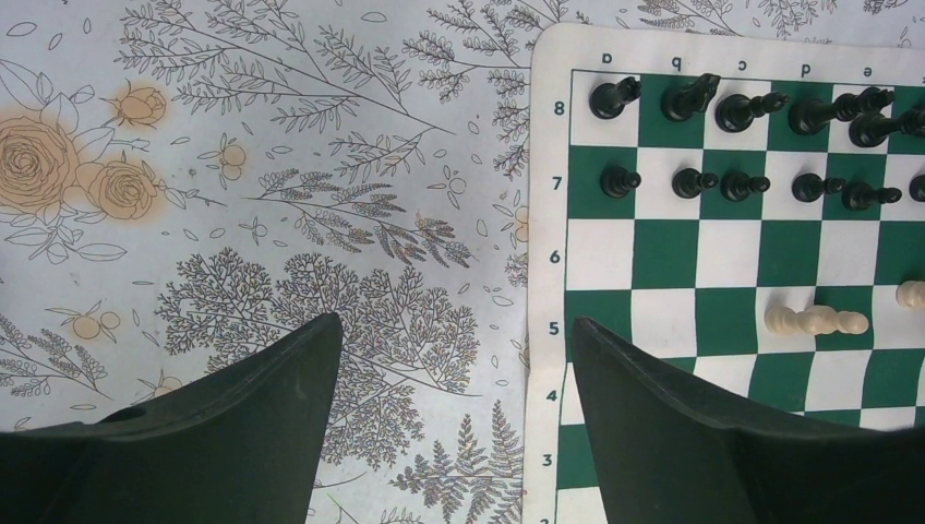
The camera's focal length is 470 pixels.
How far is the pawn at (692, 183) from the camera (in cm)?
22.5
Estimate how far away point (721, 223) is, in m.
0.252
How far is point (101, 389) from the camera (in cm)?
22.1
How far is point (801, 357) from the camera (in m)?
0.265
